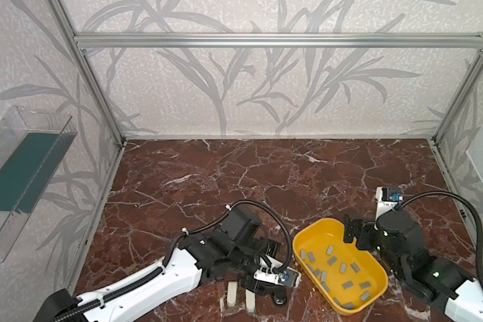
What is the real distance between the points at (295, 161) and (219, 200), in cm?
30.3
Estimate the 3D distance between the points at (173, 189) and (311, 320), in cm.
57.8
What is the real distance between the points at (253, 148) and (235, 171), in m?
0.12
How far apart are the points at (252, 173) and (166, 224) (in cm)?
32.3
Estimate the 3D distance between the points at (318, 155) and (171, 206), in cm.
52.8
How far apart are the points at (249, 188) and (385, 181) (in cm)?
45.4
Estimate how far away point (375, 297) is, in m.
0.81
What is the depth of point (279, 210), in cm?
104.6
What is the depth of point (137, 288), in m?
0.48
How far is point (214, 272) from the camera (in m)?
0.58
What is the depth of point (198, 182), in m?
1.11
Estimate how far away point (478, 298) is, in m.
0.52
